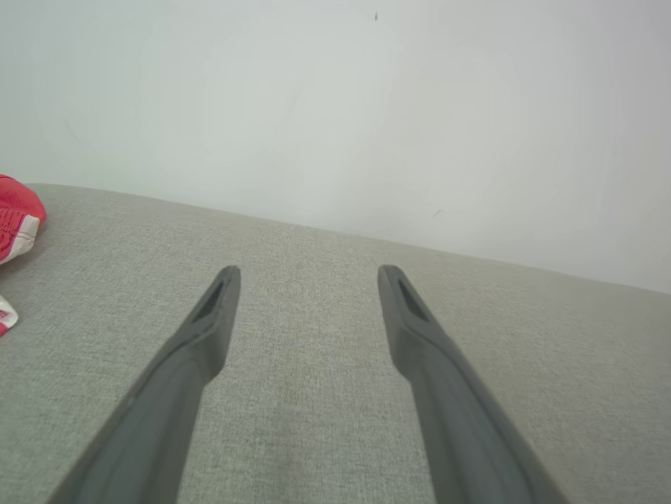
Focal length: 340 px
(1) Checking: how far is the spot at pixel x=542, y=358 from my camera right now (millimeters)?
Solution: 278 mm
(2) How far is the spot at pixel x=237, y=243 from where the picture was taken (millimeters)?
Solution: 320 mm
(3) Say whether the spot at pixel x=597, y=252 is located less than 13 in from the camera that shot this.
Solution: no
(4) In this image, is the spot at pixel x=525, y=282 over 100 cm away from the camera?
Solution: no
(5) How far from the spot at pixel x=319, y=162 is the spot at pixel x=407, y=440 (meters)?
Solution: 0.422 m
